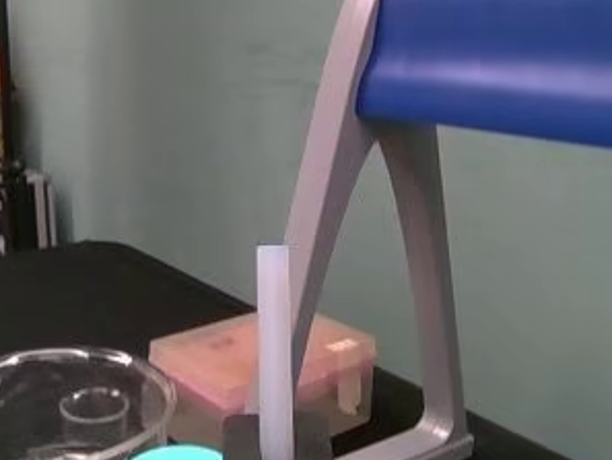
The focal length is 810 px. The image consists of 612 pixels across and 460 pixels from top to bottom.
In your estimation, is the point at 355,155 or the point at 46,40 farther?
the point at 46,40

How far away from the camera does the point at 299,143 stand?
3.500 ft

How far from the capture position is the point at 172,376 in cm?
47.4

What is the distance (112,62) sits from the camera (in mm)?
1461

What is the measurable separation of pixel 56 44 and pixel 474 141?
3.661ft

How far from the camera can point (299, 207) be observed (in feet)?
1.26

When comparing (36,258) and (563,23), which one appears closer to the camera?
(563,23)

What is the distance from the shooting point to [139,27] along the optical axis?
1.36 meters

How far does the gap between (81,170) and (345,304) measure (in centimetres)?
83.0

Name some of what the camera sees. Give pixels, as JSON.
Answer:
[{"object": "rod", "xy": [273, 411]}]

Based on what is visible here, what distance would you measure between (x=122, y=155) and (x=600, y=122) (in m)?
1.28

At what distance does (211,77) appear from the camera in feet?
3.96

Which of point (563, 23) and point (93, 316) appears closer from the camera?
point (563, 23)

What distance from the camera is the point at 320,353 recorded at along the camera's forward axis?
0.48 metres

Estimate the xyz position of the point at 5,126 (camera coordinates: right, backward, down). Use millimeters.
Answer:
(-475, -1234, -162)

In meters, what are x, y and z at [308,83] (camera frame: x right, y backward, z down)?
(0.001, -1.034, -0.189)

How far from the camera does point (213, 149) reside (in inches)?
48.67

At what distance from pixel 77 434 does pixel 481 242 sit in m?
0.60
